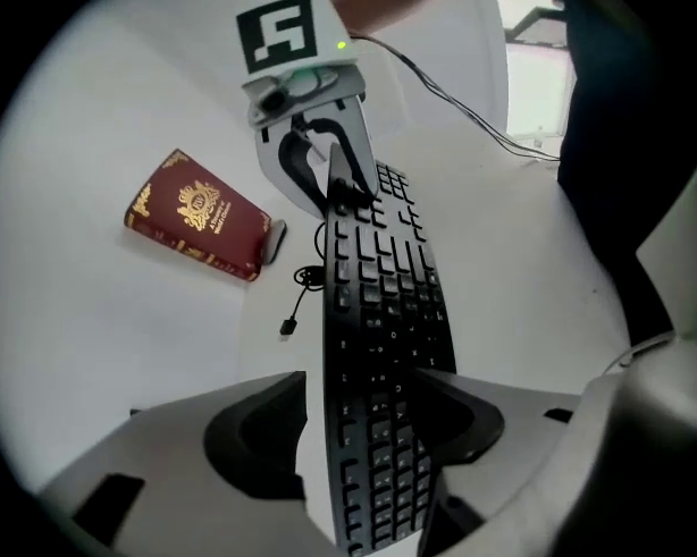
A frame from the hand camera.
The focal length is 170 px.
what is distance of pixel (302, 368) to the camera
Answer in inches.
8.7 inches.
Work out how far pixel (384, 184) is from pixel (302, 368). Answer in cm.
26.6 centimeters.
